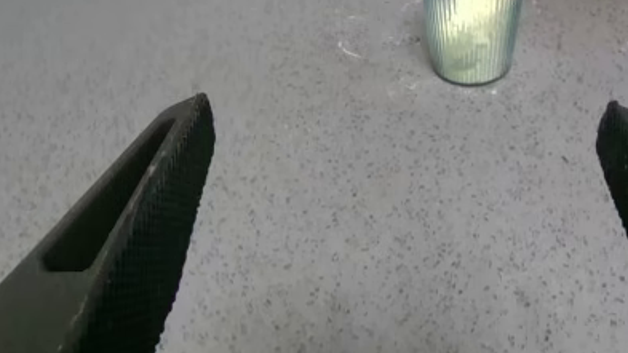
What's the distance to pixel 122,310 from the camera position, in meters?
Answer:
Its depth is about 0.082 m.
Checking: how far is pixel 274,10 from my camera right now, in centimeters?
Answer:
Around 57.6 cm.
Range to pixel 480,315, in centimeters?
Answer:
30.9 cm or so.
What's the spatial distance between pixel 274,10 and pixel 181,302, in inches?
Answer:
I'd say 13.7 in.
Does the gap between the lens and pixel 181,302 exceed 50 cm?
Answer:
no
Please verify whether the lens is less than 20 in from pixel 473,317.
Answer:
yes
